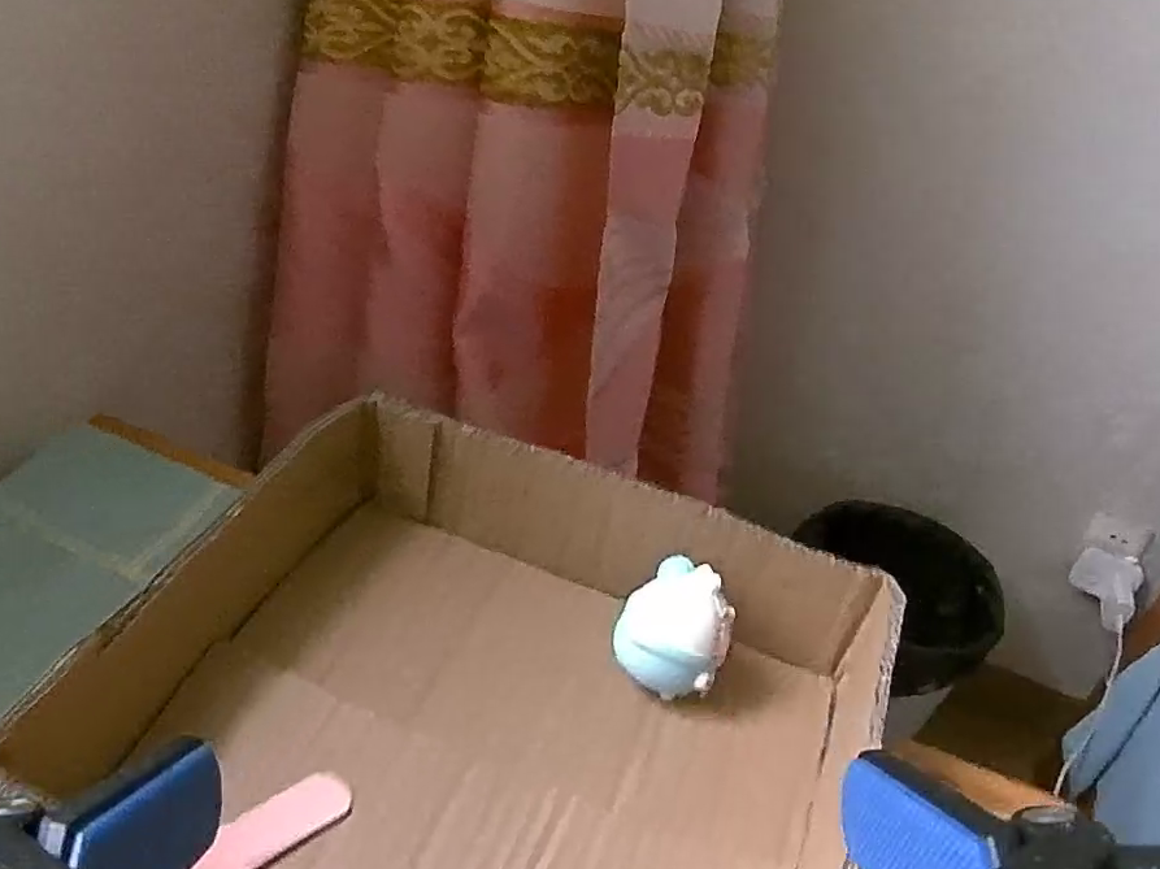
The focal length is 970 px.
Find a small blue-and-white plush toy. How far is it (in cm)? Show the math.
Pixel: (673, 628)
Endpoints: (645, 690), (706, 564)
Span in the image = √((706 - 645)² + (690 - 564)²) = 140 px
Physical span ≈ 5.6 cm
Depth = focal length · physical span / span in the image = 970 · 5.6 / 140 = 38.8 cm
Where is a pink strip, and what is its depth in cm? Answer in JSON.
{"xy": [282, 828], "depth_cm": 32.0}
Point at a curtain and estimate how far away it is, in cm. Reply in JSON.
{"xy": [543, 156], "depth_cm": 61.1}
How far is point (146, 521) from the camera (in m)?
0.450
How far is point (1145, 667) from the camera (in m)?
0.876
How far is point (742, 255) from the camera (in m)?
0.788
